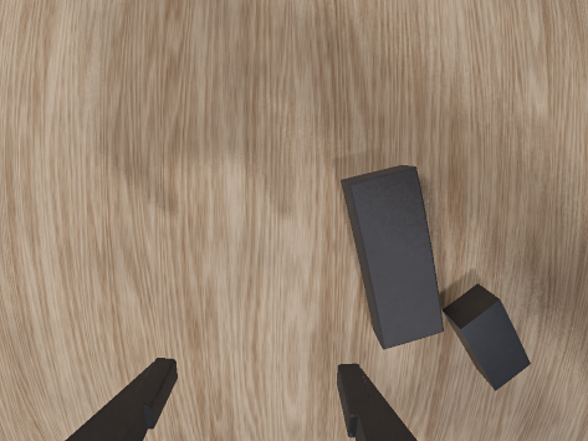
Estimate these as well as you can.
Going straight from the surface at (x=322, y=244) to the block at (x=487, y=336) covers 123 mm.
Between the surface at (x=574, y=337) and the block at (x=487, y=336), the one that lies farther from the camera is the surface at (x=574, y=337).
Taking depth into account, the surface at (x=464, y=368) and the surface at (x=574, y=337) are 108 mm apart.
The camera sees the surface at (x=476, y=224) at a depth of 248 mm.
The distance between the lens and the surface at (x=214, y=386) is 264 mm.
